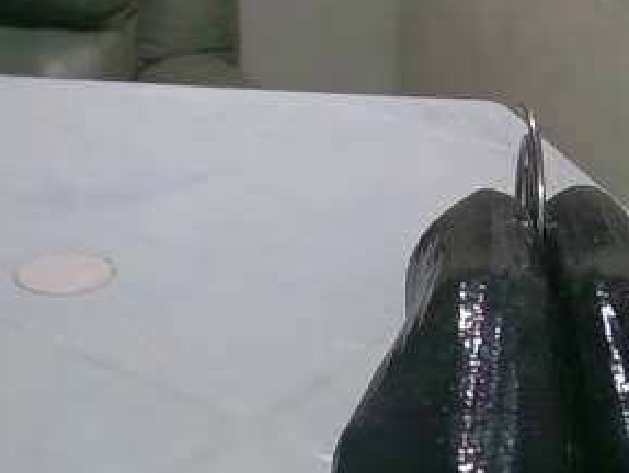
Pixel 178,108: less than 50cm from camera? Return a boolean.
Answer: false
What's the distance from my viewpoint to pixel 220,220? In cm, please. Just the number.
Answer: 57.5
So how far is pixel 239,445 from pixel 29,191? In cm, please. Just the number.
Answer: 30.0
Estimate depth: pixel 586,62. In cm, please. Just the number.
Answer: 92.2
is the camera less than 40cm away from pixel 82,88
Return a boolean.
Answer: false
At what distance from the camera does pixel 82,320 appear? In cm, please. Just the number.
Answer: 45.7
So how far away from us is pixel 29,191 in this picture? In cm, please. Just the number.
Answer: 60.6
